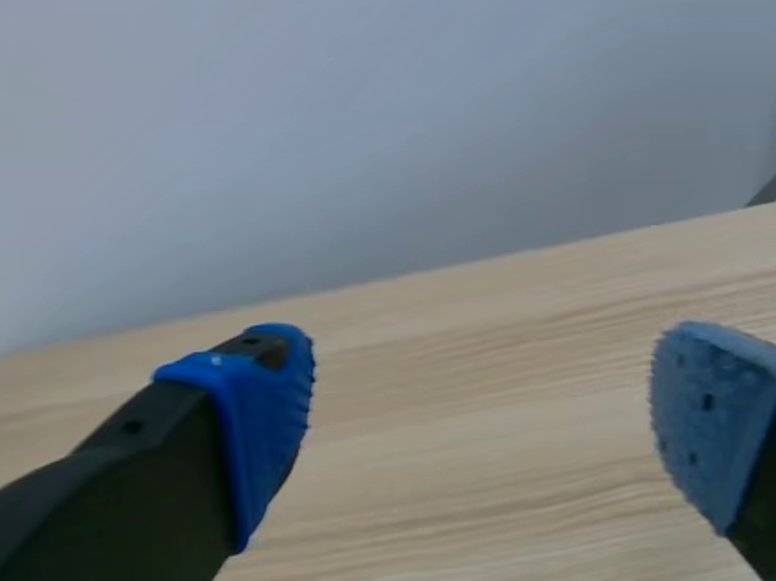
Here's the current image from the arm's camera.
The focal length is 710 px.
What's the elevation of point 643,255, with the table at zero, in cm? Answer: approximately 0.0cm
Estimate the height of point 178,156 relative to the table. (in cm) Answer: approximately 5.6cm
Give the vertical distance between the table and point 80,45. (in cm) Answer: approximately 16.8cm
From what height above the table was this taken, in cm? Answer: approximately 30.8cm
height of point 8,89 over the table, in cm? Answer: approximately 15.8cm
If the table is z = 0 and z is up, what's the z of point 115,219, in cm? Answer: approximately 3.2cm
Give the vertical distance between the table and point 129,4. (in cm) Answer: approximately 18.1cm
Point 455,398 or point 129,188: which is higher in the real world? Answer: point 129,188
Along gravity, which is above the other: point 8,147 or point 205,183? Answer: point 8,147
